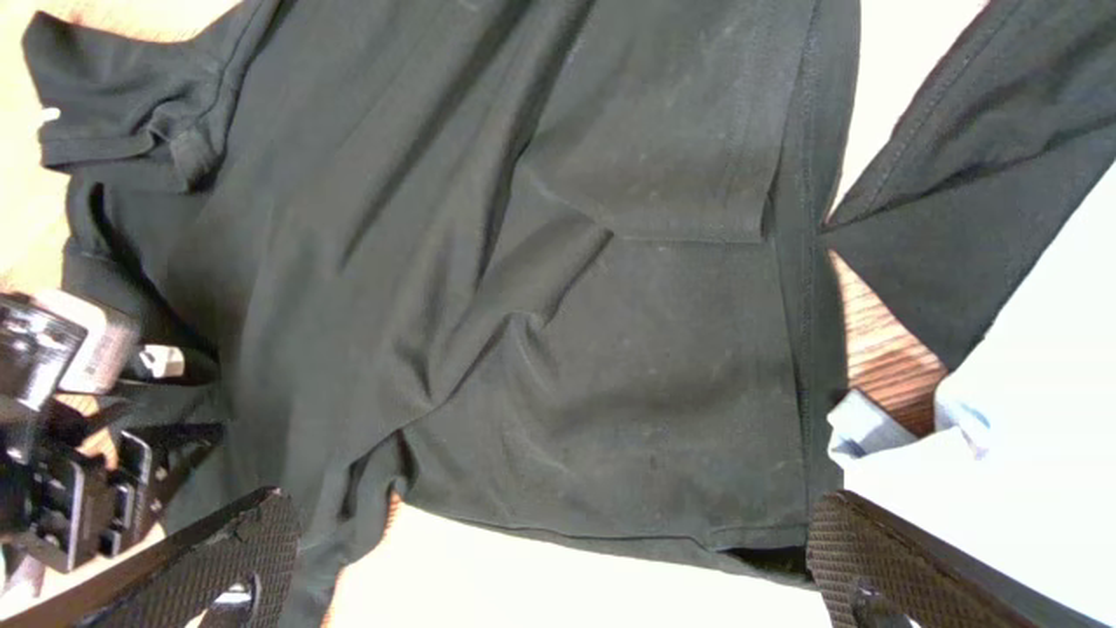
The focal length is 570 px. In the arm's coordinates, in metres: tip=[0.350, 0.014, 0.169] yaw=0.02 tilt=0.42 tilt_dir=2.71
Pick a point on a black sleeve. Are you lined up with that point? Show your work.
Black sleeve: at (994, 159)
Going straight down, the gripper lands at: (704, 300)
Error right in the picture ≈ 0.096 m
Error up in the picture ≈ 0.062 m
Picture right, in the arm's axes = (cos(yaw), sin(yaw)) = (cos(0.02), sin(0.02)) = (1.000, 0.020)
Picture up, in the arm's axes = (-sin(yaw), cos(yaw)) = (-0.020, 1.000)
Move = error right · picture right + error up · picture up = 0.096 · (1.000, 0.020) + 0.062 · (-0.020, 1.000) = (0.095, 0.064) m
Target = tip + move = (0.350, 0.014) + (0.095, 0.064) = (0.445, 0.078) m
Distance to move = √(0.095² + 0.064²) = 0.115 m
Lined up (within 0.02 m)? 0.115 ≥ 0.02, so no
